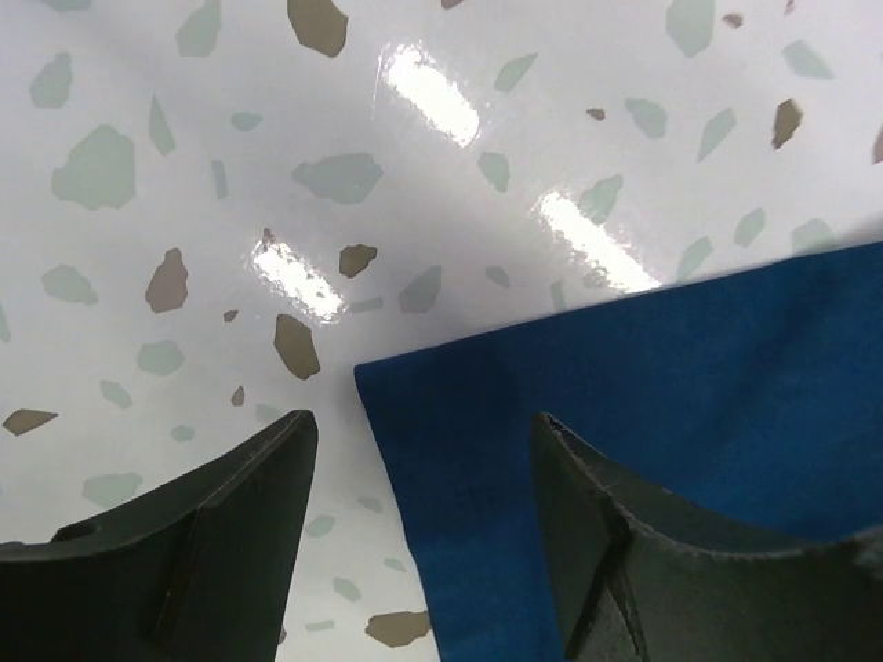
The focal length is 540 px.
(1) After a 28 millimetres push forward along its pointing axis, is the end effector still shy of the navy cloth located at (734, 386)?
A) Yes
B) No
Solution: B
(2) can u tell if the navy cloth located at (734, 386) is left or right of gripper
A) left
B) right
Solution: B
